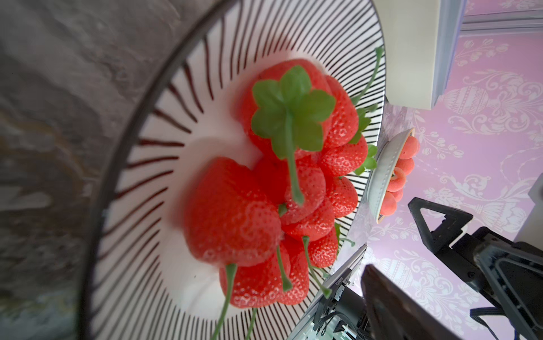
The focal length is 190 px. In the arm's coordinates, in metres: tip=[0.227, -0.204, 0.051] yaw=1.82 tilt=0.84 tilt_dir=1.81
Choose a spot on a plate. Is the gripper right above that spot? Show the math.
Plate: pixel (151, 293)
Going straight down, the gripper lands at: (260, 267)
Offset right in the image ≈ -0.043 m
Offset up in the image ≈ 0.012 m (measured parallel to the ground, though from here the point appears below the landing spot)
Image right, in the arm's axes = (cos(yaw), sin(yaw)) = (cos(1.82), sin(1.82)) = (-0.247, 0.969)
Image up, in the arm's axes = (-sin(yaw), cos(yaw)) = (-0.969, -0.247)
Move = offset right * image right + offset up * image up = -0.043 * (-0.247, 0.969) + 0.012 * (-0.969, -0.247) = (-0.001, -0.045) m
Target = tip + move = (0.227, -0.204) + (-0.001, -0.045) = (0.226, -0.249) m
Length of the move = sqrt((-0.001)^2 + (-0.045)^2) = 0.045 m
Lined up (within 0.02 m)? 0.045 >= 0.02, so no
